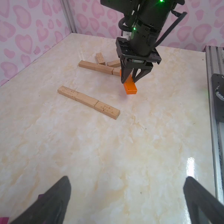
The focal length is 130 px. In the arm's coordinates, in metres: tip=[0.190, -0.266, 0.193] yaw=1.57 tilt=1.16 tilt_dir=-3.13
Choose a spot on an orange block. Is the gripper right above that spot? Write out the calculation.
Orange block: pixel (131, 87)
Going straight down, the gripper lands at: (129, 206)
Offset right in the image ≈ 0.009 m
Offset up in the image ≈ 0.253 m
Image right, in the arm's axes = (cos(yaw), sin(yaw)) = (cos(1.57), sin(1.57)) = (0.001, 1.000)
Image up, in the arm's axes = (-sin(yaw), cos(yaw)) = (-1.000, 0.001)
Move = offset right × image right + offset up × image up = 0.009 × (0.001, 1.000) + 0.253 × (-1.000, 0.001) = (-0.253, 0.009) m
Target = tip + move = (0.190, -0.266) + (-0.253, 0.009) = (-0.063, -0.257) m
Length of the move = √((-0.253)² + 0.009²) = 0.253 m
Lined up (within 0.02 m)? 0.253 ≥ 0.02, so no
